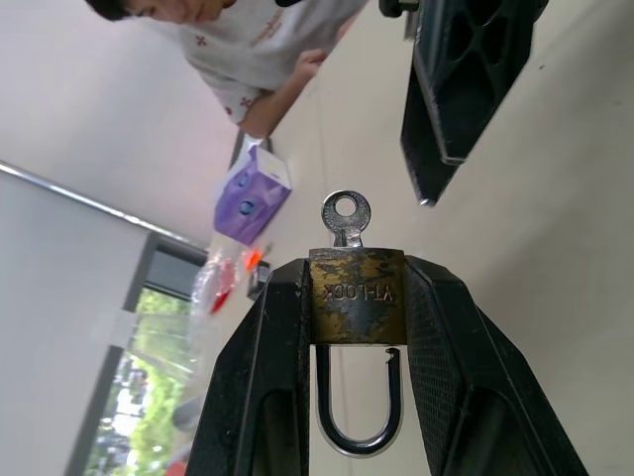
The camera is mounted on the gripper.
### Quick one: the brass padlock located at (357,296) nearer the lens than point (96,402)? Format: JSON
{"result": true}

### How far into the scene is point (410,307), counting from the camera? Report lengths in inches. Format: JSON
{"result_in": 3.5}

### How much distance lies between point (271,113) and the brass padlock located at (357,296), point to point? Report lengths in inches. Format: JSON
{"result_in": 35.1}

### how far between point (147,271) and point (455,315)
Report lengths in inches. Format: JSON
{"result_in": 44.3}

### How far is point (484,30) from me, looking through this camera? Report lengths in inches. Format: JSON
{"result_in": 3.3}

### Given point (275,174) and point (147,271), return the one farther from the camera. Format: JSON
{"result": "point (147,271)"}

